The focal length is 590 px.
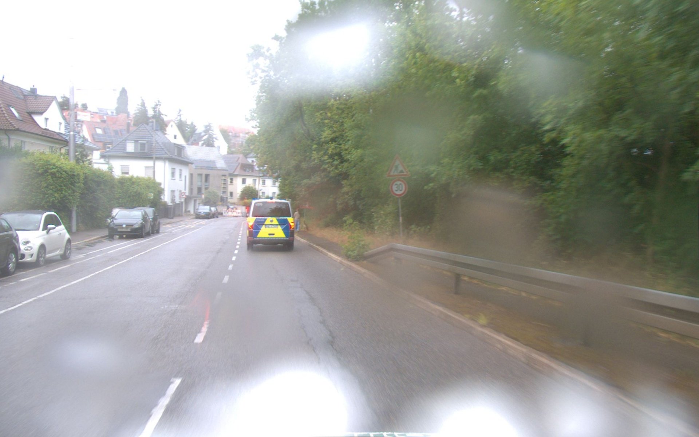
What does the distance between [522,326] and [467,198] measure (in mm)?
10876

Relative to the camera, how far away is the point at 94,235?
102 feet

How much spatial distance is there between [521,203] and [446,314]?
6.51 meters

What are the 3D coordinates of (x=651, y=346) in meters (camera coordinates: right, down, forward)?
(3.14, 1.33, 6.23)

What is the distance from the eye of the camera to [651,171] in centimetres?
1194

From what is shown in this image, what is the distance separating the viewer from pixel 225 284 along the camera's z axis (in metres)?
12.7

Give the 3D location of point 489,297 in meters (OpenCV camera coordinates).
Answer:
(2.24, 1.32, 9.83)

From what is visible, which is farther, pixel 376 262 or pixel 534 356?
pixel 376 262

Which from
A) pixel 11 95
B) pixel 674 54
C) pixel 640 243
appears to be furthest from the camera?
pixel 11 95

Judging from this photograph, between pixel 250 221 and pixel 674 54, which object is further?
pixel 250 221

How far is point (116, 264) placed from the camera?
16999mm

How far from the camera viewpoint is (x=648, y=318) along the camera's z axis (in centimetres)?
517

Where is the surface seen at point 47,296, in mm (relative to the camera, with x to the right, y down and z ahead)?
(-5745, 1447, 10990)

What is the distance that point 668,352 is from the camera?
5.87 m

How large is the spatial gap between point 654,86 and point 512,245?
18.9ft

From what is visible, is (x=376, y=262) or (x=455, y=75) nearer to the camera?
(x=455, y=75)

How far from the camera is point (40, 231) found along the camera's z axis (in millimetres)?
16717

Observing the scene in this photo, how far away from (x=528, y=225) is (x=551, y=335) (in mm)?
9373

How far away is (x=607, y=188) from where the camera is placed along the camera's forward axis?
421 inches

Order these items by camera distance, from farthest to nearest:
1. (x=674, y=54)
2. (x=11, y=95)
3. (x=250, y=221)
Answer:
(x=11, y=95) → (x=250, y=221) → (x=674, y=54)

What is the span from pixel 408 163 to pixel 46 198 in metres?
18.5

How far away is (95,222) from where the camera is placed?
36498 mm

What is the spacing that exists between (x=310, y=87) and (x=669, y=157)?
26.3m
